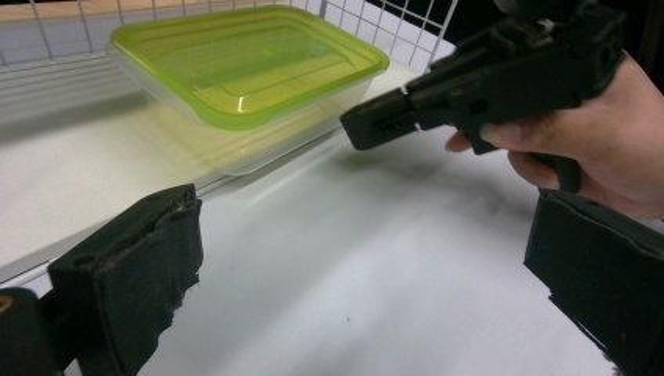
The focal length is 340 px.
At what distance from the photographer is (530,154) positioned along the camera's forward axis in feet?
0.68

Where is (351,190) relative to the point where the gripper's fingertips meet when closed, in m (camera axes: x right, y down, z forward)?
(0.004, -0.006, 0.118)

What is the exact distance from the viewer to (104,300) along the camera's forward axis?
0.184 feet

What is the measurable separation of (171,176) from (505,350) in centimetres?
19.9

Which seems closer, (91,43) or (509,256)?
(509,256)

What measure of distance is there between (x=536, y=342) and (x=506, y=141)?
0.354ft

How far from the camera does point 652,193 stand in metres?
0.18

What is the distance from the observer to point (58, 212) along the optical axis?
0.513 feet

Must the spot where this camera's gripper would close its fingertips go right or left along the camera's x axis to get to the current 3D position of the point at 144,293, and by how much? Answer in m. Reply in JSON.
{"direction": "left", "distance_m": 0.046}

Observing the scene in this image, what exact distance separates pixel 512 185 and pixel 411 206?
10.5 cm

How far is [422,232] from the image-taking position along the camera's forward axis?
21.8 cm

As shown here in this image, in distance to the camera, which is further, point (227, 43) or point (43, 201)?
point (227, 43)

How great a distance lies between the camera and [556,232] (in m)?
0.08

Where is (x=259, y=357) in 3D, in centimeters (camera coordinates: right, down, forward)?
(-3.1, 7.3, 14.5)

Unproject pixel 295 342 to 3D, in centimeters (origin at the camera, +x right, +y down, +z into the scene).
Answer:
(-1.7, 7.0, 15.3)

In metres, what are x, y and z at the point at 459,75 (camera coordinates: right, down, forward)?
(0.068, -0.060, 0.181)

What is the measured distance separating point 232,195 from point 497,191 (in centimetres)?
20.0

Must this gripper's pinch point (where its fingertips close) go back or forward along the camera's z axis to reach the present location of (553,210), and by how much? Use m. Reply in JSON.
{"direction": "back", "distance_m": 0.032}

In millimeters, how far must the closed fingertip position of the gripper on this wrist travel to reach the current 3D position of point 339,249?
86

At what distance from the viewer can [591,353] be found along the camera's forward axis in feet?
0.60

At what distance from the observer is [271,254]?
0.600 feet

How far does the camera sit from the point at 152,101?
0.22 meters

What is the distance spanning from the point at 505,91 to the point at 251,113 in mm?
123

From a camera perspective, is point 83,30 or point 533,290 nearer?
point 533,290

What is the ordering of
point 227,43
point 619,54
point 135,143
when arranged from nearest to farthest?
point 619,54, point 135,143, point 227,43

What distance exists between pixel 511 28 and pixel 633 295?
162 millimetres

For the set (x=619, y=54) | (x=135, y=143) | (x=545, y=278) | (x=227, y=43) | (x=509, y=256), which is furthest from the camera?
(x=227, y=43)
